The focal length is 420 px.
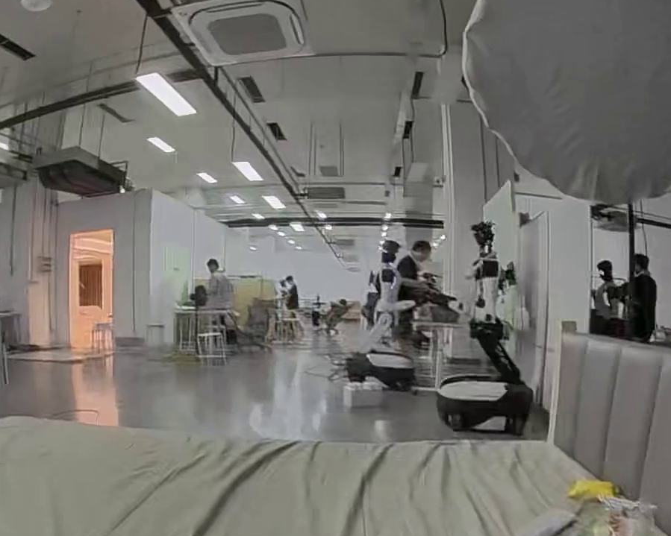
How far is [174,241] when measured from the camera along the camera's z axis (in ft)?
24.560

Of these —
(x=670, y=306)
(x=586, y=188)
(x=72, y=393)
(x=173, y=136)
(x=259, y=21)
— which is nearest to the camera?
(x=586, y=188)

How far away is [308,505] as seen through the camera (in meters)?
0.758

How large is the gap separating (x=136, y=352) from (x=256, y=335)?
6.651 feet

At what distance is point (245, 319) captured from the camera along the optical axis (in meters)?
6.754

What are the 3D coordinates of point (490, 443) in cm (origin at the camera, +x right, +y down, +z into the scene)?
(48.5, 51.2, 115.9)

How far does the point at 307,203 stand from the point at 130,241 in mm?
3370

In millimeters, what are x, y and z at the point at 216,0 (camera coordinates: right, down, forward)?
(-866, -2191, 2930)

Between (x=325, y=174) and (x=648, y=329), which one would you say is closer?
(x=648, y=329)

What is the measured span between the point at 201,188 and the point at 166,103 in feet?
10.663

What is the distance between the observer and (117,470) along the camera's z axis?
33.48 inches

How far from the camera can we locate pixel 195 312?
20.549 feet

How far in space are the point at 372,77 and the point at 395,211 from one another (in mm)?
2499

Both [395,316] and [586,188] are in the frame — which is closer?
[586,188]

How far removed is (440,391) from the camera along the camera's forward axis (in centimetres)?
296.8

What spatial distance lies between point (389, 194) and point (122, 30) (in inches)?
216.29

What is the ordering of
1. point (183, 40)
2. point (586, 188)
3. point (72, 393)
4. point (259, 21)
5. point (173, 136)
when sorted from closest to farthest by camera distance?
point (586, 188)
point (259, 21)
point (72, 393)
point (183, 40)
point (173, 136)

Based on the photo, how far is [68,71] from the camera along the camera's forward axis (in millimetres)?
6009

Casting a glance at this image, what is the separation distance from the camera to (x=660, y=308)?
597.1 cm

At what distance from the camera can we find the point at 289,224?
783.9 cm

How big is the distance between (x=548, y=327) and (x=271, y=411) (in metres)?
2.491

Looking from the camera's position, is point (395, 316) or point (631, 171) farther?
point (395, 316)

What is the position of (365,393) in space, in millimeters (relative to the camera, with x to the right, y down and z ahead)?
(269, 1077, 3555)
